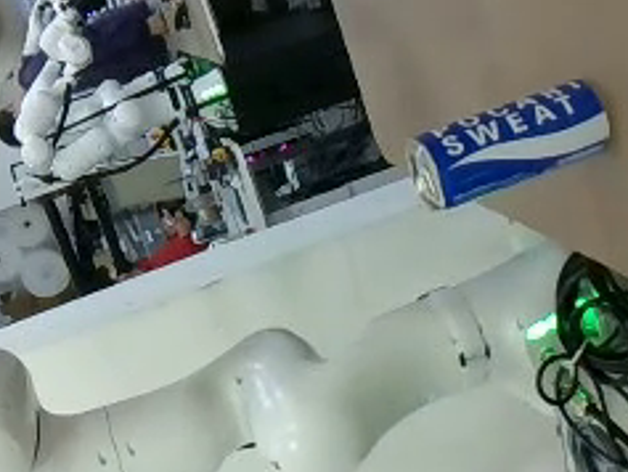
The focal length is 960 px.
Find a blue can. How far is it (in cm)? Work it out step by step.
Pixel: (549, 131)
Edges: (496, 109), (521, 179)
Apparent size = sqrt((521 - 496)^2 + (179 - 109)^2) = 74 px
Actual size ≈ 4.9 cm
Depth = focal length * actual size / apparent size = 960 * 4.9 / 74 = 63.6 cm
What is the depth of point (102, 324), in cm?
192.9
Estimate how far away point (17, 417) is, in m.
0.886
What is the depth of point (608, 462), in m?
1.040
